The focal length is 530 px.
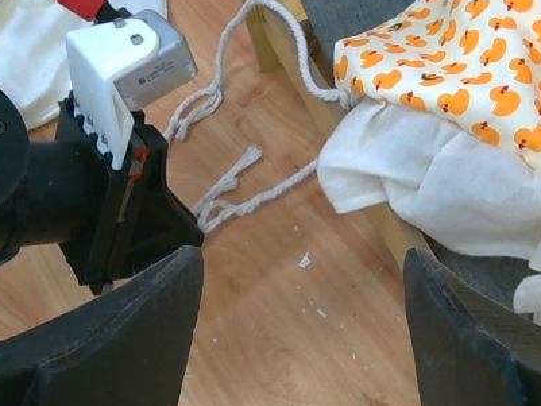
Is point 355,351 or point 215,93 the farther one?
point 215,93

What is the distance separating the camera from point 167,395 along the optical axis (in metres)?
0.122

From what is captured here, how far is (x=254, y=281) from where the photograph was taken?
399 mm

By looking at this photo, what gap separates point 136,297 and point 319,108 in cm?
27.7

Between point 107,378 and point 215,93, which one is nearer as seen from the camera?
point 107,378

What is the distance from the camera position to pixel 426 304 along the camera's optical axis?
0.114 metres

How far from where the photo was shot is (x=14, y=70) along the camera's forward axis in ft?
1.593

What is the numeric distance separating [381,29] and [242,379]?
258 millimetres

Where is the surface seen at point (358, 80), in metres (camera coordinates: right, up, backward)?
(0.052, 0.072, -0.303)

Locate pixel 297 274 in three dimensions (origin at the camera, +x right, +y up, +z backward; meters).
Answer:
(0.021, -0.053, -0.396)

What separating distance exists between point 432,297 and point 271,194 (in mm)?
319

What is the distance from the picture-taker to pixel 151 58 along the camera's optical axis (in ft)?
0.837

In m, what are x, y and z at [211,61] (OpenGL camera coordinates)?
(-0.056, 0.136, -0.507)

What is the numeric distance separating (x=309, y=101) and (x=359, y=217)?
0.098 metres

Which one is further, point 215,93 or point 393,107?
point 215,93

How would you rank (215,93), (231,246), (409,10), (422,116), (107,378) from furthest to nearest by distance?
1. (215,93)
2. (231,246)
3. (409,10)
4. (422,116)
5. (107,378)

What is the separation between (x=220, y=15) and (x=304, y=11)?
0.153 meters

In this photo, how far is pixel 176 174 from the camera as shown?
45.4 centimetres

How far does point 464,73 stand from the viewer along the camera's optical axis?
278 millimetres

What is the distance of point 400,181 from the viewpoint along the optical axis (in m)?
0.276

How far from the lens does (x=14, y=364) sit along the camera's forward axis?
0.071 metres

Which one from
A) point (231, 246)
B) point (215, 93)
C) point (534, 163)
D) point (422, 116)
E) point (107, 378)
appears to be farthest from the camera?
point (215, 93)
